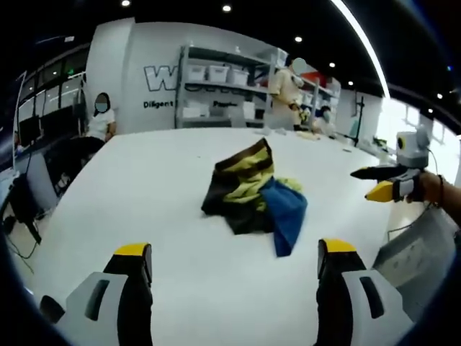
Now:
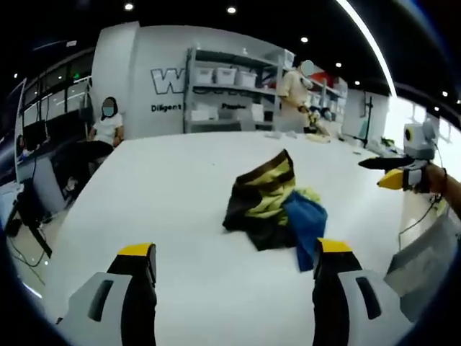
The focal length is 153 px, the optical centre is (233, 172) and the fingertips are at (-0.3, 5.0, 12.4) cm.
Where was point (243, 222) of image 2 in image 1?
[222, 207]
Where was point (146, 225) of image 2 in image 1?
[132, 214]
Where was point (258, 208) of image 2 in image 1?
[236, 193]
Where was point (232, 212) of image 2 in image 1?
[211, 197]
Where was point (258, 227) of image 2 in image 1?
[237, 212]
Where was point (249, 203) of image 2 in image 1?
[227, 188]
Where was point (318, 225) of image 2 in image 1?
[297, 212]
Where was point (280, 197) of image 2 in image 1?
[258, 183]
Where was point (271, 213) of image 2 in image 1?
[248, 198]
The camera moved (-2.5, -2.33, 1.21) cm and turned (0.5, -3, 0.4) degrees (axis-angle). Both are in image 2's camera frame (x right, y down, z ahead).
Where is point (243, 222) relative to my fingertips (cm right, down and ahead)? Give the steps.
Same point in image 1: (222, 207)
Lens distortion: small
Without the rotation = (222, 207) rotated by (-0.5, 3, -0.4) degrees = (230, 208)
Disparity in y = 208 - 222 = -14 px
Pixels from centre = 208 - 172 = 36 px
Depth = (focal length * move down - pixels from centre * move ahead) / disparity = (153 * (-2.33) - 36 * 1.21) / (-14) = (-356.49 - 43.56) / (-14) = -400.05 / (-14) = 28.6 cm
Right of the camera: about 2.0 cm
Down from the camera: about 9.6 cm
From the fingertips = (right, down, depth) - fingertips = (2.0, 9.6, 28.6) - (-0.3, 5.0, 12.4) = (2.3, 4.6, 16.2) cm
Is that point where the fingertips would close? no
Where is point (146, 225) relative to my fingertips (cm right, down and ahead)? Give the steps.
Same point in image 1: (132, 214)
Lens distortion: too large to triangulate
Estimated depth: about 25.7 cm
Right of the camera: about -17.4 cm
Down from the camera: about 10.5 cm
From the fingertips = (right, down, depth) - fingertips = (-17.4, 10.5, 25.7) - (-0.3, 5.0, 12.4) = (-17.1, 5.5, 13.3) cm
Is that point where the fingertips would close? no
